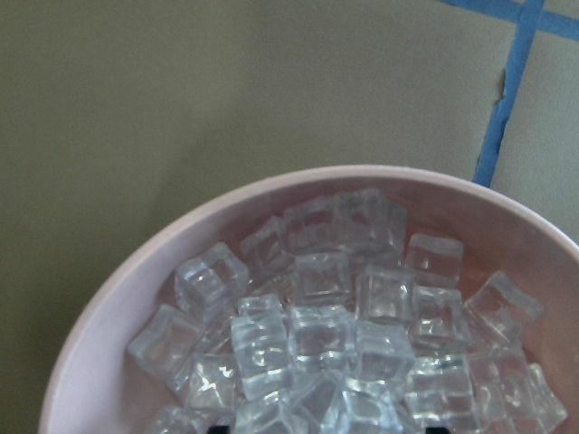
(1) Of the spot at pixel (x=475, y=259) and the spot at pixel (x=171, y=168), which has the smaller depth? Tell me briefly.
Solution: The spot at pixel (x=475, y=259) is closer to the camera.
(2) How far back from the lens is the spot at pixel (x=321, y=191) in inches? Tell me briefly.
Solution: 5.9in or so.
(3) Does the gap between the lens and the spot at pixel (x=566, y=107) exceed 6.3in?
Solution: Yes.
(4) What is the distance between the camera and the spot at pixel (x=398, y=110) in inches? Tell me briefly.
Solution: About 8.6in from the camera.
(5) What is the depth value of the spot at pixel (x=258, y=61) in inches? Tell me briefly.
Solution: Maybe 8.4in.
